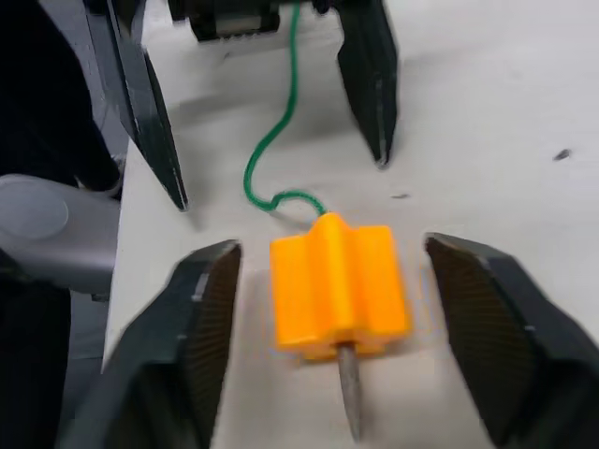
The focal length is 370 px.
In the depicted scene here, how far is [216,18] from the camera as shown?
137 millimetres

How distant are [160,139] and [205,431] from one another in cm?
8.3

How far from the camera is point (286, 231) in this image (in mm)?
123

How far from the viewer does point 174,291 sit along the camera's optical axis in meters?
0.07

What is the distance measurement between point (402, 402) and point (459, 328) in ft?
0.08

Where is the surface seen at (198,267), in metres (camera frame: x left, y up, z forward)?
(0.021, -0.010, 0.075)

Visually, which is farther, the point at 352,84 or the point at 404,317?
the point at 352,84

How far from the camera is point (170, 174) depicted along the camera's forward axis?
0.12 metres

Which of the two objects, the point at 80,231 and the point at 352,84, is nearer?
the point at 352,84

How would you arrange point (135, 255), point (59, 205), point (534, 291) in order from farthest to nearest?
point (59, 205) > point (135, 255) > point (534, 291)

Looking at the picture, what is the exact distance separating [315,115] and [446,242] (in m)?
0.08

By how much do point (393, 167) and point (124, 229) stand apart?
9.8 cm

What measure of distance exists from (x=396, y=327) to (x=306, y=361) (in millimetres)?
30

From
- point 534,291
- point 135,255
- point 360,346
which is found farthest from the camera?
point 135,255

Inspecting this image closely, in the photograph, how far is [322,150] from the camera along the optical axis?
0.459 ft

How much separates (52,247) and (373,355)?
0.991 feet

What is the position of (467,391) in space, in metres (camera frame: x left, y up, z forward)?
(-0.042, -0.043, 0.091)

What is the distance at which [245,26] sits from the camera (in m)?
0.14

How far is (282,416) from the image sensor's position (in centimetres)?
9.4

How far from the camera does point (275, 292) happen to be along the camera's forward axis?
94 mm

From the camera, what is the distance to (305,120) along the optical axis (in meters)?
0.15

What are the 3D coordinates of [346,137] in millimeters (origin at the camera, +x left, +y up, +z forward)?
(-18, 33, 142)

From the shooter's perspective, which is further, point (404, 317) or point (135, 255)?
point (135, 255)
